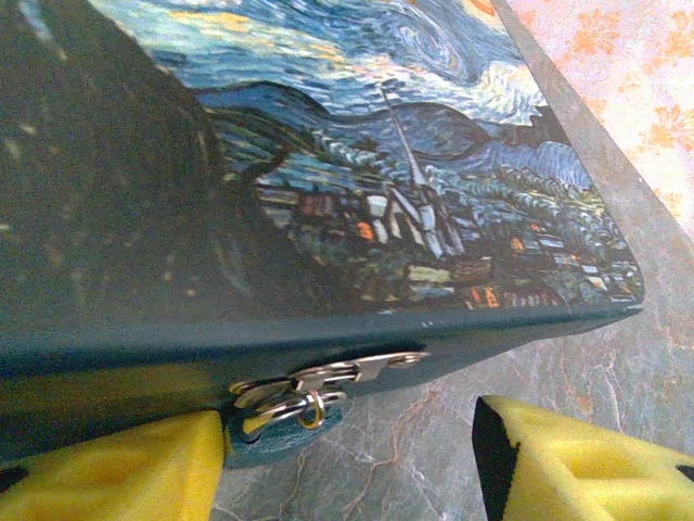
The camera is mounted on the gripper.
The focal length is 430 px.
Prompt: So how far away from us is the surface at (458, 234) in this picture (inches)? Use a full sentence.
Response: Measured from the camera, the surface at (458, 234) is 2.8 in away.

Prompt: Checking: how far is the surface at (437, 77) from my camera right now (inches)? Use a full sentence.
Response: From where the picture was taken, the surface at (437, 77) is about 3.7 in away.

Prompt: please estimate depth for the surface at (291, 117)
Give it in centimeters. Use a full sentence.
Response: The surface at (291, 117) lies at roughly 6.4 cm from the camera.

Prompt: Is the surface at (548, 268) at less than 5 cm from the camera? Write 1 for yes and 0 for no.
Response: 0

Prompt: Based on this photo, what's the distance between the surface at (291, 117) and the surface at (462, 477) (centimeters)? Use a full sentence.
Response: The distance from the surface at (291, 117) to the surface at (462, 477) is 12.9 cm.

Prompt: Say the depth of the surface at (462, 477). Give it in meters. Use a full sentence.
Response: The distance between the lens and the surface at (462, 477) is 0.140 m.

